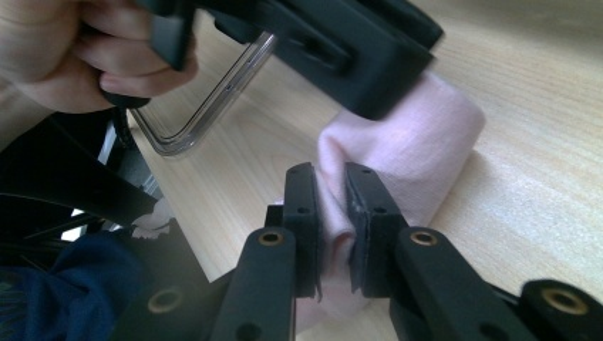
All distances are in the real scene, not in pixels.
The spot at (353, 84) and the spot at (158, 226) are 0.298 metres apart.
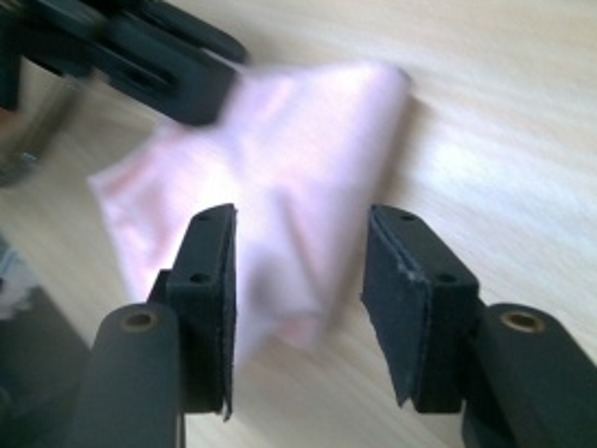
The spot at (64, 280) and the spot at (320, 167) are 0.126 metres apart.
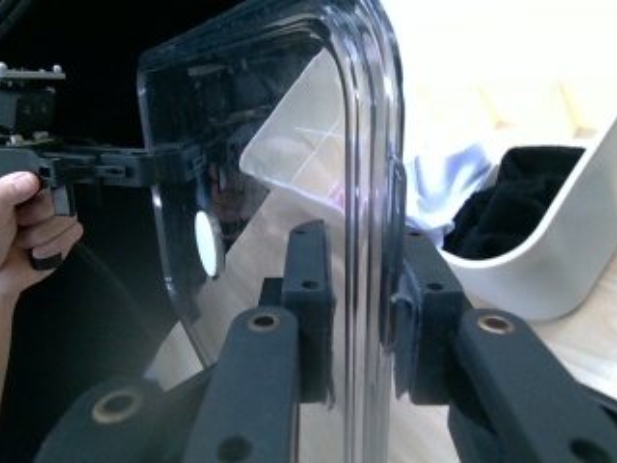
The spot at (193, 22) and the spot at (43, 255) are 0.948 metres apart.
